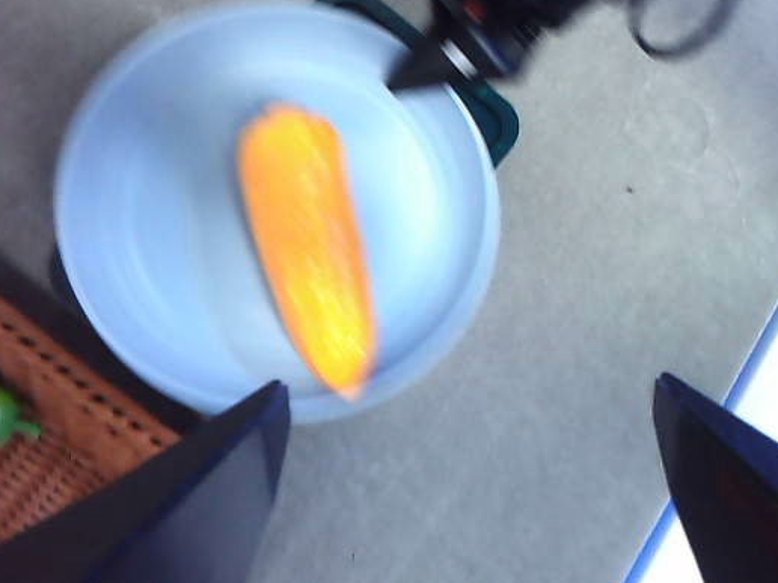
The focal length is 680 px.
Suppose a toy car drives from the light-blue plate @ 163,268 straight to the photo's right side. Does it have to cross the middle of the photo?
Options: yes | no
yes
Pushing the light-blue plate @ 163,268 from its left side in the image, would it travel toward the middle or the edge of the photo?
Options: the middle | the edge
the middle
